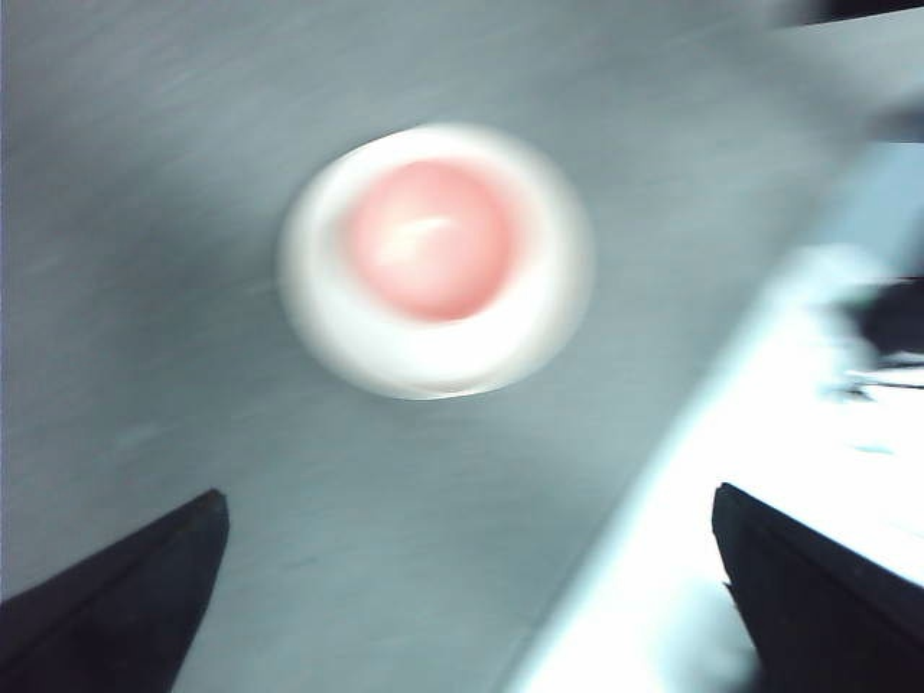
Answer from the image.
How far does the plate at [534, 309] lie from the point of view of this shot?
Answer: Somewhere near 475 mm.
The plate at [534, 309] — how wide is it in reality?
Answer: About 230 mm across.
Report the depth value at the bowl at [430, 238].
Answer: Roughly 482 mm.
